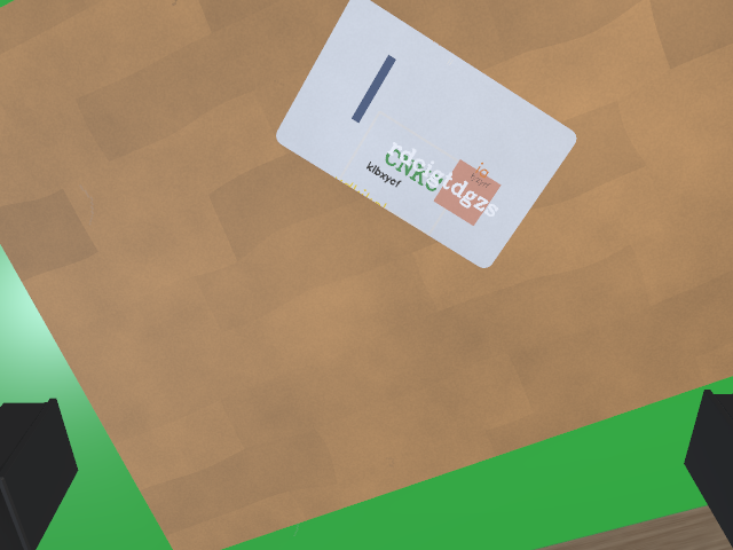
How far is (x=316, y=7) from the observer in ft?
0.694

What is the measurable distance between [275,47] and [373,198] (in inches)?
2.32

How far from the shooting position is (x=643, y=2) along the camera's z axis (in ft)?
0.670

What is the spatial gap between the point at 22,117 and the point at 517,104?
16.8cm

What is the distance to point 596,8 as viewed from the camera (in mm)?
206

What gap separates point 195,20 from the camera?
0.215 metres

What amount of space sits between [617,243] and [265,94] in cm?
12.9

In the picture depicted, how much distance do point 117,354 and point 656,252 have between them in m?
0.197

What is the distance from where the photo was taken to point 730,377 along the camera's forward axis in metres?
0.234

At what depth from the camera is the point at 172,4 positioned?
0.703 ft

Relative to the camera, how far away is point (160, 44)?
21.8 cm

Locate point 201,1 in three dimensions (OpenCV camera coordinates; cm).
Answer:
(-5.4, -8.8, 21.4)

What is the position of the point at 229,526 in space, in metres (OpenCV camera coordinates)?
(-0.055, 0.100, 0.264)

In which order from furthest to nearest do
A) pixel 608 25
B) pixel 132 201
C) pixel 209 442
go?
pixel 209 442
pixel 132 201
pixel 608 25

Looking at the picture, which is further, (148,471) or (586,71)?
(148,471)

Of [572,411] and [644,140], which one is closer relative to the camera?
[644,140]

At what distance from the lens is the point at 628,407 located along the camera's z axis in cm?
23.9
